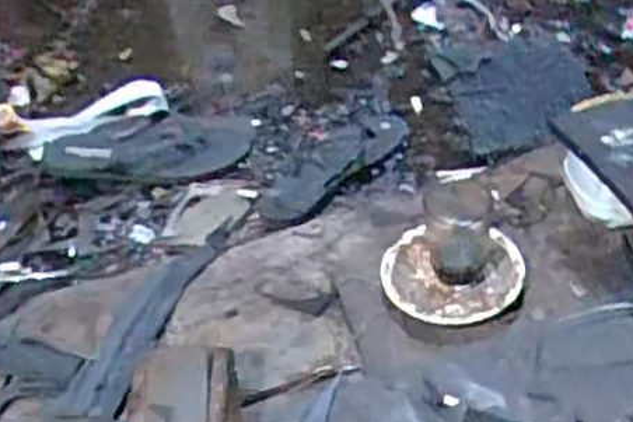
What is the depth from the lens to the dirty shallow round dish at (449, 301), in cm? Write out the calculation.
Edge pixels: (378, 274), (526, 274)
Physical span across the line of sight ~ 14.8 cm
Span in the image = 526 - 378 = 148 px
Focal length ~ 880 px
Depth = focal length * physical span / span in the image = 880 * 14.8 / 148 = 88.0 cm
